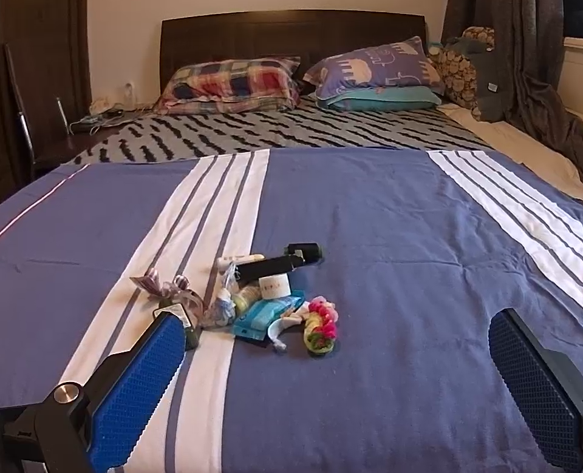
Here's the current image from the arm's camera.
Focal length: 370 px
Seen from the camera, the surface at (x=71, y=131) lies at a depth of 172.3 centimeters.
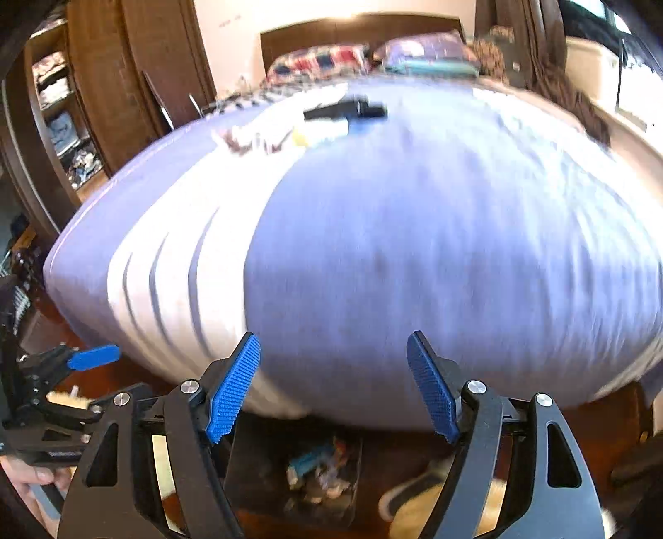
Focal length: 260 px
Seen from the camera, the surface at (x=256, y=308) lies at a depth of 16.0 centimeters.
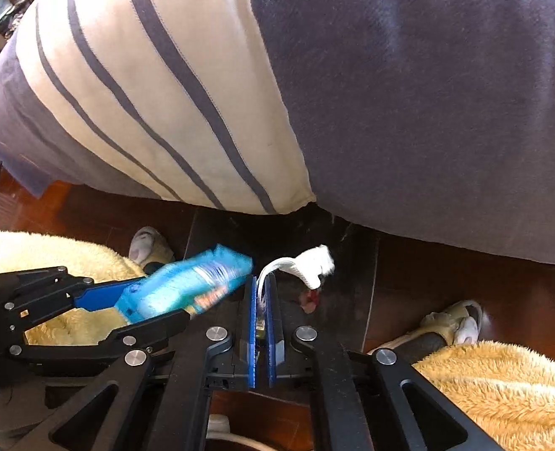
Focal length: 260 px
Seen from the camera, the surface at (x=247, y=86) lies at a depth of 10.0 centimeters.
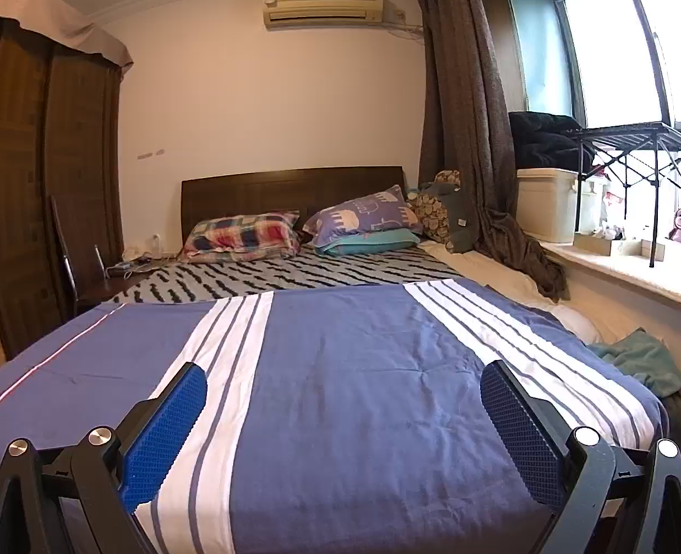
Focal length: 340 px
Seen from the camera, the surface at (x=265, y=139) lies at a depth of 205.2 centimeters.
